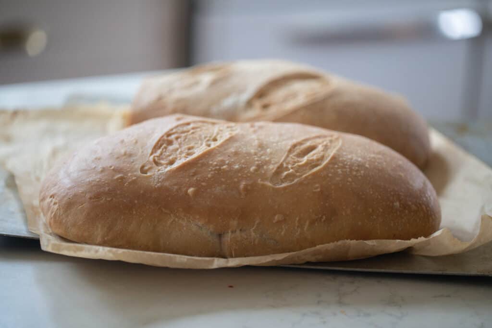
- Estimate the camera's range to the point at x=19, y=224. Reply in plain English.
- The point at x=19, y=224 sits about 60.0 cm away.
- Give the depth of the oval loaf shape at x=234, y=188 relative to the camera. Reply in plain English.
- About 56.7 cm.
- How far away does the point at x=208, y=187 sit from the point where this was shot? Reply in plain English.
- Approximately 56.8 cm.
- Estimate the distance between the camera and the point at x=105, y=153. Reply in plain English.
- Looks like 60.1 cm.
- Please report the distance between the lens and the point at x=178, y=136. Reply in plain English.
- Depth: 62.2 cm.
